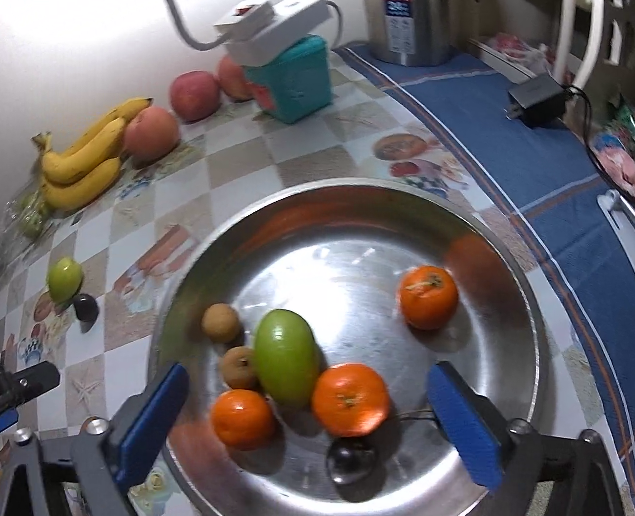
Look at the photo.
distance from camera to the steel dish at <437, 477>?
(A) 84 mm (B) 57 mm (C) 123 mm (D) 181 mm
(C) 123 mm
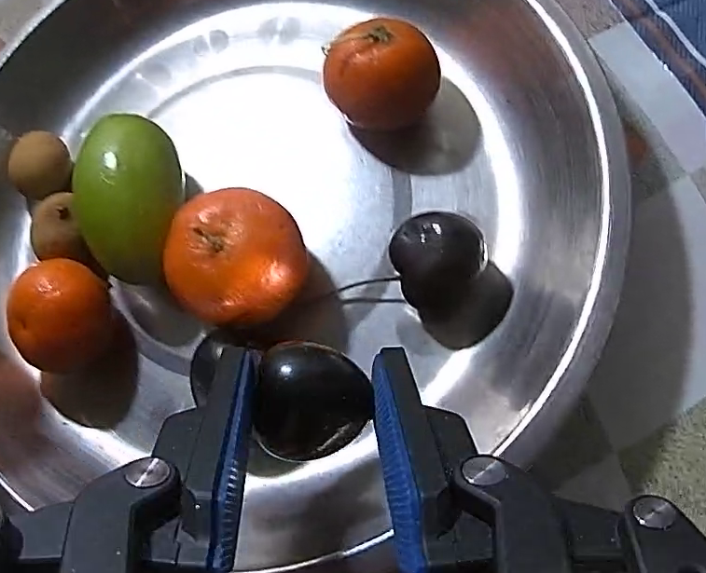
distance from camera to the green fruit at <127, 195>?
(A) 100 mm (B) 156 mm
(B) 156 mm
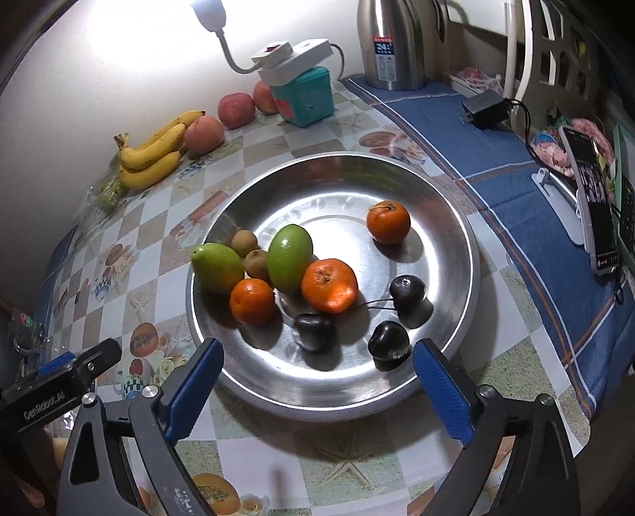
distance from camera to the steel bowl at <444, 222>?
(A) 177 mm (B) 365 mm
(A) 177 mm
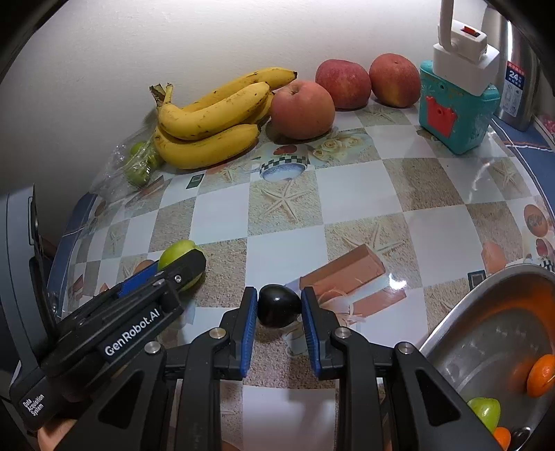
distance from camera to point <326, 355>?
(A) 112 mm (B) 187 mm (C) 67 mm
(C) 67 mm
